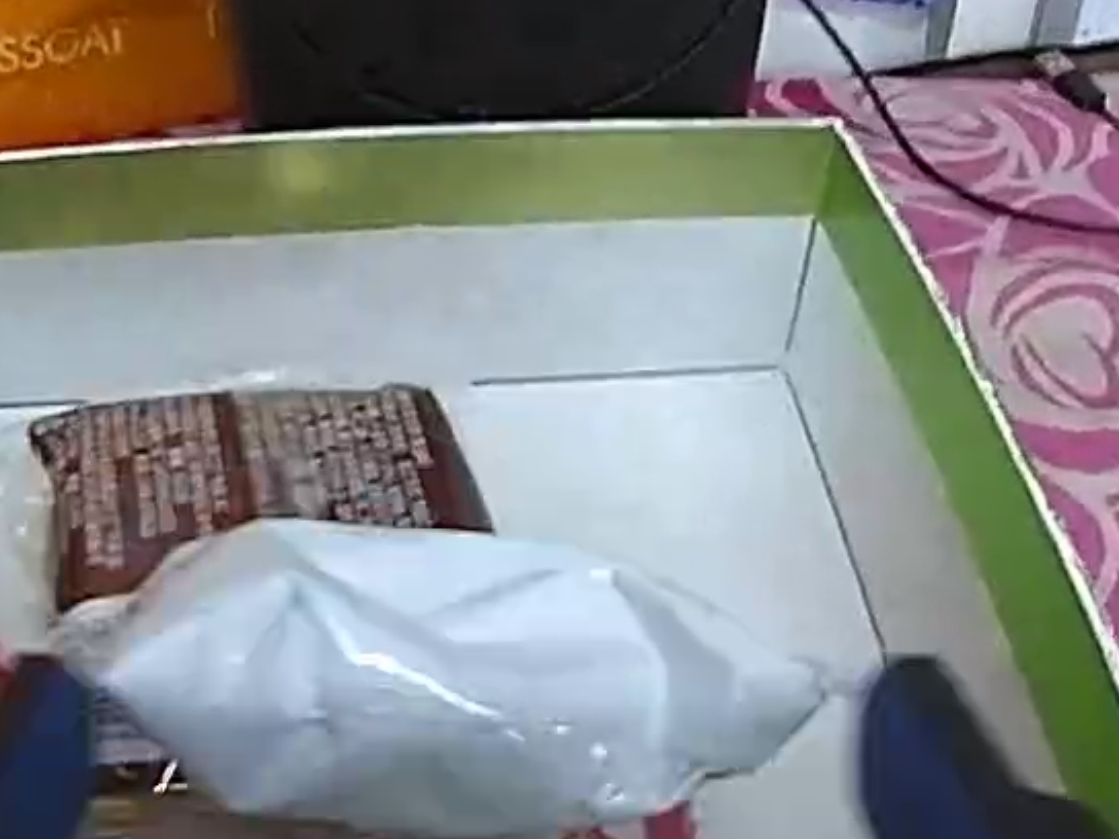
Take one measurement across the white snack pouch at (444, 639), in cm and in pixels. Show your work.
True size ≈ 3.7 cm
Edges: (432, 836), (452, 531)
Size in pixels = √((452 − 432)² + (836 − 531)²) = 306 px
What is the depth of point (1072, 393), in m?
0.287
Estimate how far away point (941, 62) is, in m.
0.432
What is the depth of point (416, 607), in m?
0.142
